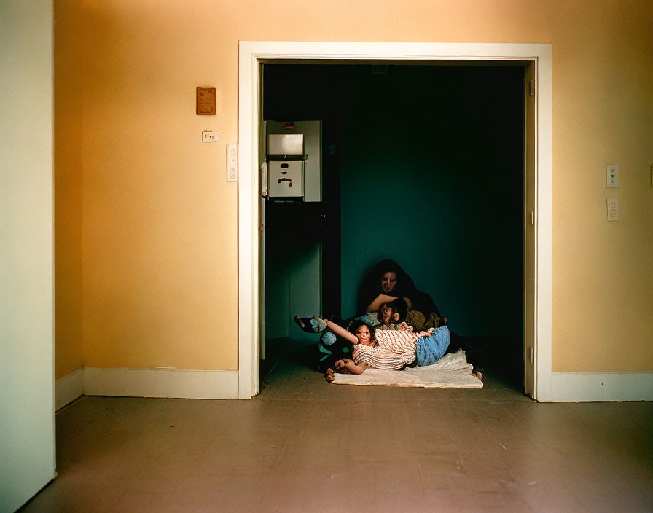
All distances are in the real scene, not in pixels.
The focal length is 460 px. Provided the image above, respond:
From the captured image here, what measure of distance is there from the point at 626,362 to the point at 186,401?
8.36 feet

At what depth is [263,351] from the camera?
9.56 ft

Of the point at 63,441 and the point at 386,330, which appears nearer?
the point at 63,441

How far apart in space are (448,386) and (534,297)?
2.49 ft

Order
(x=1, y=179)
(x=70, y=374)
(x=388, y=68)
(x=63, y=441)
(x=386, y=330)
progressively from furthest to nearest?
(x=388, y=68) → (x=386, y=330) → (x=70, y=374) → (x=63, y=441) → (x=1, y=179)

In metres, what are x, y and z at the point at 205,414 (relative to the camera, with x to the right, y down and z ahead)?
(-0.64, 0.84, 2.42)

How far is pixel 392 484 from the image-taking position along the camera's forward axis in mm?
1696

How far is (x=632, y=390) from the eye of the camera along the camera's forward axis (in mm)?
2623

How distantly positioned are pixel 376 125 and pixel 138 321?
2.95 meters

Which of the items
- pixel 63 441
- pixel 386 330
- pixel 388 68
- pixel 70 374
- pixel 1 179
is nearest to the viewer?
pixel 1 179

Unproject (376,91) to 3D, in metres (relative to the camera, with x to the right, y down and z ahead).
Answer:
(0.49, -1.63, 4.50)

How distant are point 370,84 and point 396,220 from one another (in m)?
1.37

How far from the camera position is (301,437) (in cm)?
213

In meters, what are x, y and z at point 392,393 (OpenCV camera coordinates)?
(0.40, 0.83, 2.74)

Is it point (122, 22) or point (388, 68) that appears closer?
point (122, 22)

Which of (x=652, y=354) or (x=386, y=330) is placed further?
(x=386, y=330)

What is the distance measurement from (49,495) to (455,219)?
3.83 m

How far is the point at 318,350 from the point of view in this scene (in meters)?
3.25

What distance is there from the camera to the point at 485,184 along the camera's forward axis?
447 cm

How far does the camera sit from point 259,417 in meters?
2.38

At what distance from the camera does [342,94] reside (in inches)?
177

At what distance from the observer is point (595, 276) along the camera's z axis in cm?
263

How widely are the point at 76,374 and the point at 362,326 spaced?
1.85m
